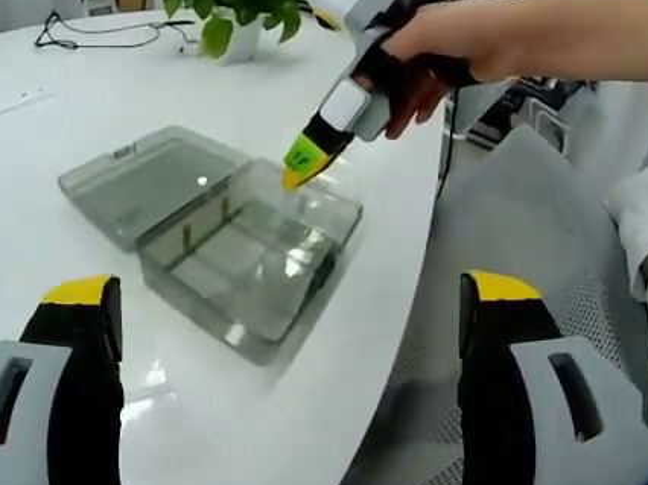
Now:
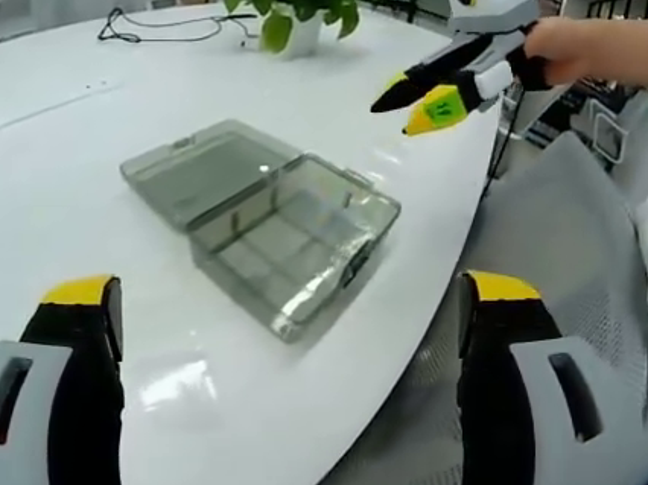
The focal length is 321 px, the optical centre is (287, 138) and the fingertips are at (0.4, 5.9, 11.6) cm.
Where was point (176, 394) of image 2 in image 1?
[150, 430]
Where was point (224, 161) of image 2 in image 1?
[168, 170]
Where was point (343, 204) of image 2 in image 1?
[298, 210]
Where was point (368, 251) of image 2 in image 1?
[334, 258]
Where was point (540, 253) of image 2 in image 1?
[511, 250]
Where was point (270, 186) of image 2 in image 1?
[220, 194]
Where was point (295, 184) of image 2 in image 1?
[246, 192]
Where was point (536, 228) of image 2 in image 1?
[501, 224]
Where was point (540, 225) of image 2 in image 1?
[505, 220]
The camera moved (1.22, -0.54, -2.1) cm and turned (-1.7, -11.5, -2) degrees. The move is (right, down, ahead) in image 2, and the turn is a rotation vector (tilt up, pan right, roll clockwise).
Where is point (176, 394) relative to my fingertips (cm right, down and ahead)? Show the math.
Match in image 1: (150, 430)
Lens distortion: too large to triangulate
Estimated depth ≈ 15.0 cm
Right of the camera ≈ -7.2 cm
Down from the camera ≈ 16.8 cm
Offset = (right, down, depth) − fingertips = (-7.2, 16.8, 15.0) − (0.4, 5.9, 11.6) = (-7.6, 10.9, 3.4) cm
Between the fingers? no
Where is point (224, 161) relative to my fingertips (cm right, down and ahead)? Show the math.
Match in image 1: (168, 170)
Lens distortion: too large to triangulate
Estimated depth ≈ 33.4 cm
Right of the camera = (x − centre x) × depth / focal length = (224 − 287) × 33.4 / 321 = -6.6 cm
Down from the camera = (y − centre y) × depth / focal length = (161 − 138) × 33.4 / 321 = 2.4 cm
Offset = (right, down, depth) − fingertips = (-6.6, 2.4, 33.4) − (0.4, 5.9, 11.6) = (-7.0, -3.5, 21.8) cm
Between the fingers? no
